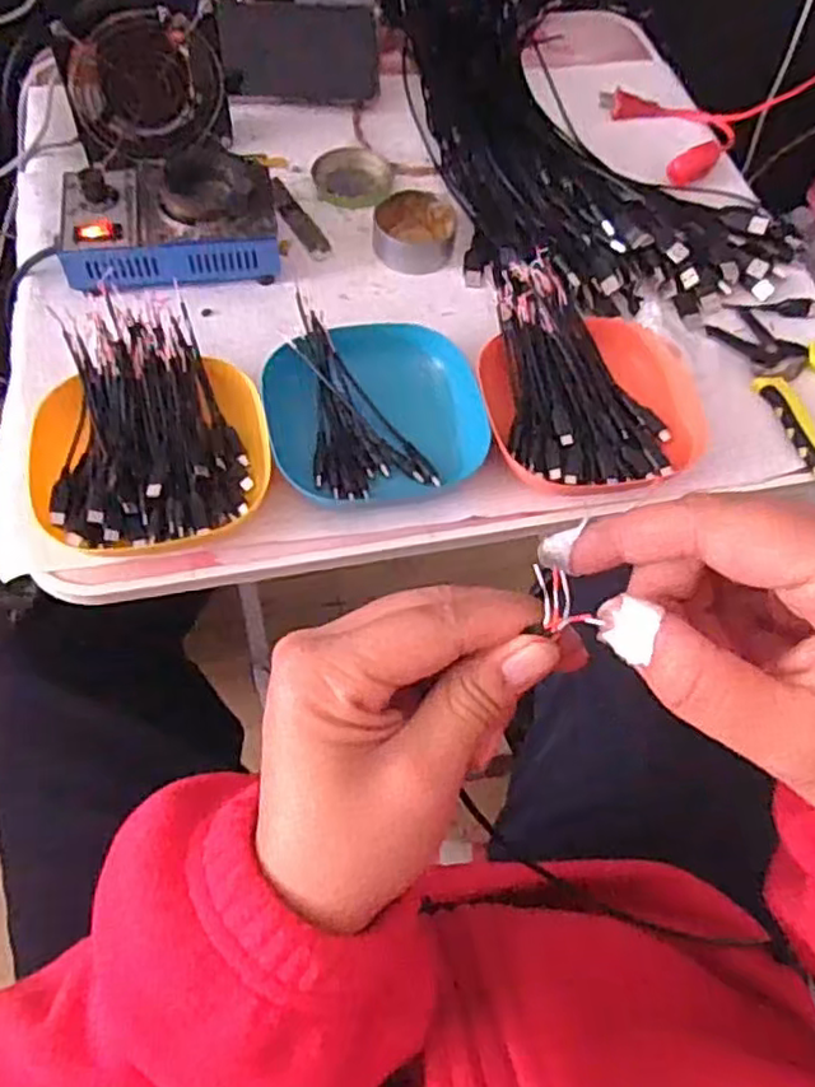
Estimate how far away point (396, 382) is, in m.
0.507
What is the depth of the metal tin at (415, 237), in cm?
62.2
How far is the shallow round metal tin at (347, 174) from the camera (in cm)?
67.1
